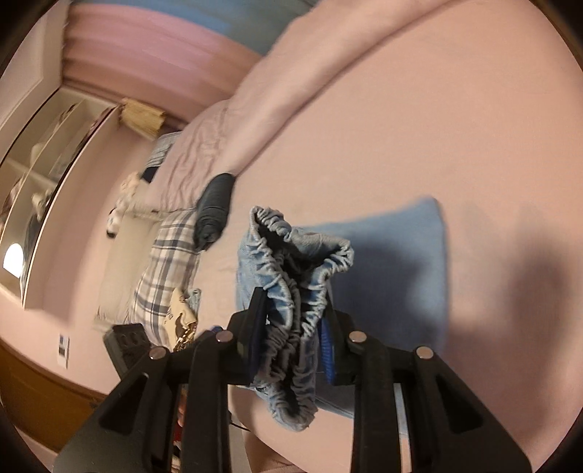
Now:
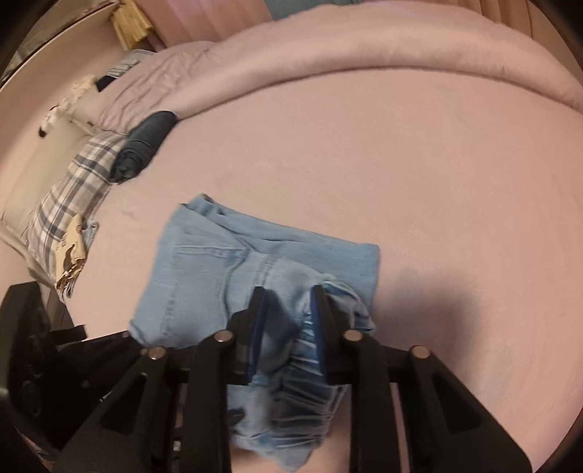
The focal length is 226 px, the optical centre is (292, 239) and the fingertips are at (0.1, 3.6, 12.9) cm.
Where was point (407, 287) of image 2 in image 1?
[477, 223]
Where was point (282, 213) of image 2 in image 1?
[354, 210]
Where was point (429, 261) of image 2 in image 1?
[483, 193]
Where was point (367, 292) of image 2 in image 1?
[438, 247]
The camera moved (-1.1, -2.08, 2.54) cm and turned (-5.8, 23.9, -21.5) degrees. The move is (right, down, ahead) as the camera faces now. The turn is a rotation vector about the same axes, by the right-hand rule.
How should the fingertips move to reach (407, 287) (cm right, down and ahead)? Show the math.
In image 1: (477, 223)
Lens distortion: too large to triangulate
Depth ≈ 13.9 cm
Right of the camera ≈ 8.0 cm
Down from the camera ≈ 3.4 cm
Offset = (right, down, depth) - fingertips = (8.0, 3.4, 13.9) - (0.1, 3.6, 12.9) = (7.9, -0.2, 1.0) cm
Between the fingers? no
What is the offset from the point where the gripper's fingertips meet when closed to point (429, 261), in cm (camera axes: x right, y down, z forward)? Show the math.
In image 1: (483, 193)
Lens distortion: too large to triangulate
Depth ≈ 14.1 cm
Right of the camera ≈ 9.9 cm
Down from the camera ≈ 1.6 cm
Offset = (right, down, depth) - fingertips = (9.9, 1.6, 14.1) - (0.1, 3.6, 12.9) = (9.8, -2.0, 1.2) cm
Between the fingers? no
